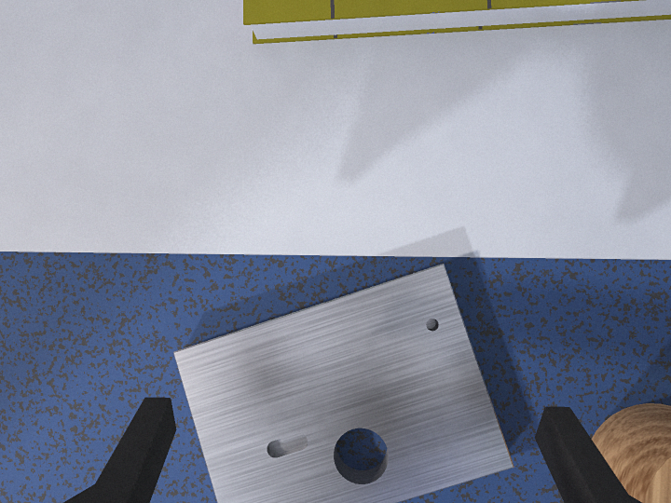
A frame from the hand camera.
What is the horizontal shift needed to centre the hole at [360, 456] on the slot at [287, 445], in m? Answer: 0.03 m
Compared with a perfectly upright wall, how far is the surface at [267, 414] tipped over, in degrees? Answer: 90°
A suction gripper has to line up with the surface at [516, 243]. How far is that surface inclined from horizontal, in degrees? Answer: 0°
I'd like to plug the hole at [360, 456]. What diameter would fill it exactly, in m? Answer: 0.02 m
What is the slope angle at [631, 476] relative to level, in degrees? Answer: 90°
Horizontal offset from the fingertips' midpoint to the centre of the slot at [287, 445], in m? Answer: 0.04 m
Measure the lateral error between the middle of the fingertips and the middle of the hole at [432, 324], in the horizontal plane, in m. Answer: 0.03 m
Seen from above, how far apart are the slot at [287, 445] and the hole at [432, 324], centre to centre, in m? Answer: 0.07 m
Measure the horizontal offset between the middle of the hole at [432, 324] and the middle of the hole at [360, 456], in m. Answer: 0.06 m
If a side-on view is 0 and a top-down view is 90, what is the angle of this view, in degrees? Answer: 84°
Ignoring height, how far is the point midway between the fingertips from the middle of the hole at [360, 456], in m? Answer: 0.03 m
